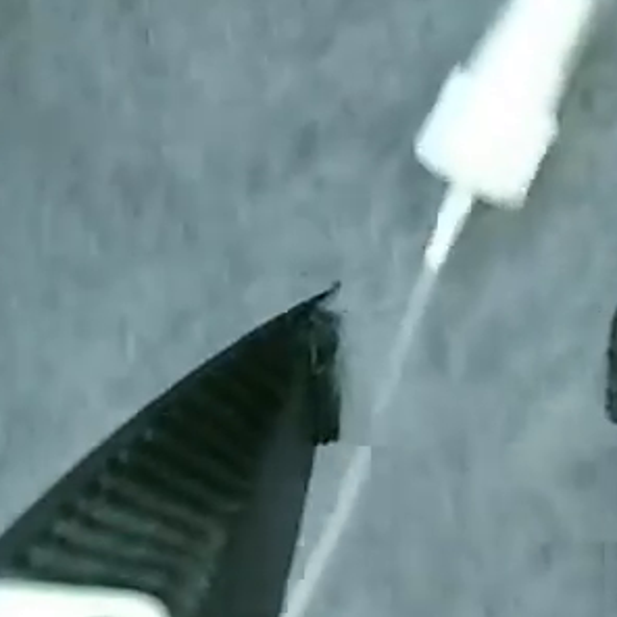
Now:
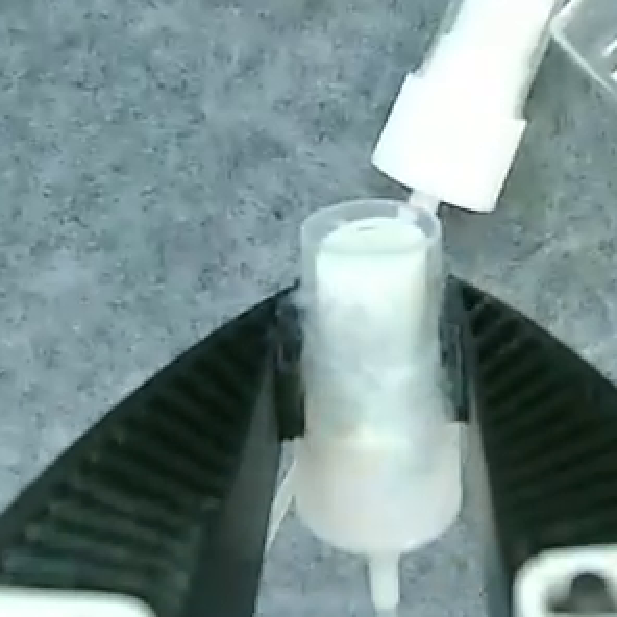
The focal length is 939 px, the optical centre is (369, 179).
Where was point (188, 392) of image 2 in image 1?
on the gripper
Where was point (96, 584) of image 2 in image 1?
on the gripper
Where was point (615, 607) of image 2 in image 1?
on the gripper
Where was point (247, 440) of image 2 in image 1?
on the gripper
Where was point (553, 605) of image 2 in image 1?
on the gripper
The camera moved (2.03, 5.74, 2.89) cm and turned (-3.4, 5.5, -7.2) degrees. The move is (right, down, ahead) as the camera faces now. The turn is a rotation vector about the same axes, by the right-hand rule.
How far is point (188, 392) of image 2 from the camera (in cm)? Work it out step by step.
Same point in image 1: it moves with the camera, so can't triangulate
Depth by eye ≈ 11.3 cm
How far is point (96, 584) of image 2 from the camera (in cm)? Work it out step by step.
Same point in image 1: it moves with the camera, so can't triangulate
Depth by eye ≈ 8.1 cm
